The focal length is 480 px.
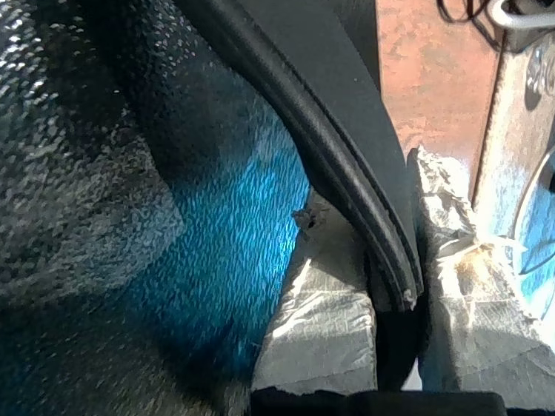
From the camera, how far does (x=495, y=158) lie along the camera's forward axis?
53.7 centimetres

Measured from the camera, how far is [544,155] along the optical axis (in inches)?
24.96

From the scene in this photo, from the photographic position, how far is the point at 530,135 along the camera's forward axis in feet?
1.916

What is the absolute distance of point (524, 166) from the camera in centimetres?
60.1

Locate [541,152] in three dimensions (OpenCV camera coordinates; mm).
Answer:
(370, -78, 622)

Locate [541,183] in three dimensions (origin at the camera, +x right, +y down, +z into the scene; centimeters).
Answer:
(39.4, -3.6, 66.4)

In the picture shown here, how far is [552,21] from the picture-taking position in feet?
1.390

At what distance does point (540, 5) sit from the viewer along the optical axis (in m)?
0.468

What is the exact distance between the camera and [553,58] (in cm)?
50.3

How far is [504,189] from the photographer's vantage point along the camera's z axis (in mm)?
584

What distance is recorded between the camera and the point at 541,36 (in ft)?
1.643
